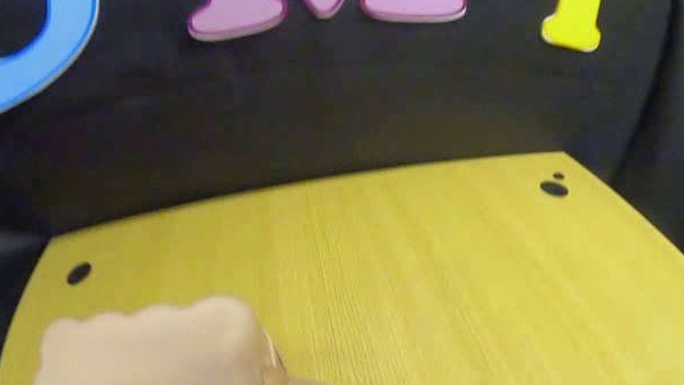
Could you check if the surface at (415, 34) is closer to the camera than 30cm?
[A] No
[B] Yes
[A]
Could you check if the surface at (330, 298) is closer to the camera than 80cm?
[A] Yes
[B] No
[A]
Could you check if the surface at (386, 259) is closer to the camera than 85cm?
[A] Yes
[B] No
[A]
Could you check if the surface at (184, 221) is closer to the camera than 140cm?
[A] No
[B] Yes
[B]
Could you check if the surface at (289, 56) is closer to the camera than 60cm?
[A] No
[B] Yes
[B]
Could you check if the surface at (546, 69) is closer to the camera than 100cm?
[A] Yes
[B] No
[A]
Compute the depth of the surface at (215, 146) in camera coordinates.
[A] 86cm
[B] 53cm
[B]
